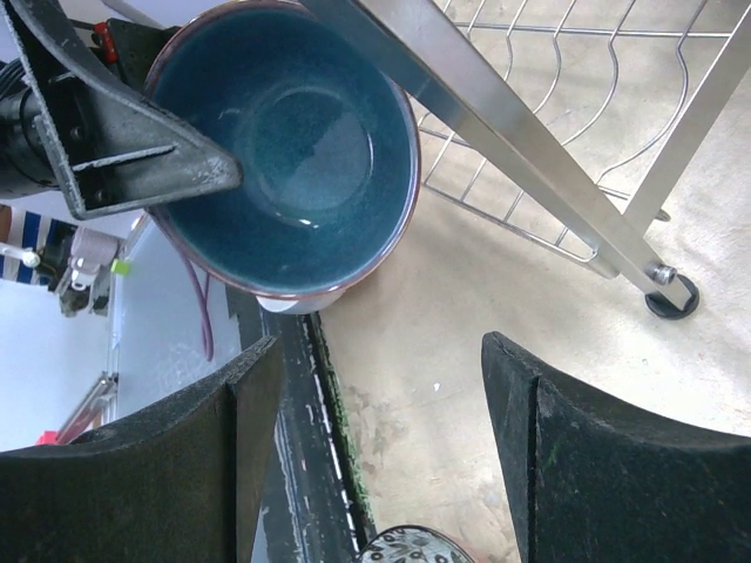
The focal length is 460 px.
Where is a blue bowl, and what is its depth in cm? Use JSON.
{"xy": [319, 129], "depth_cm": 24.2}
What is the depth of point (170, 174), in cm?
21.5
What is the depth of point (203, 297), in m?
0.641
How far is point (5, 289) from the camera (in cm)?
133.5
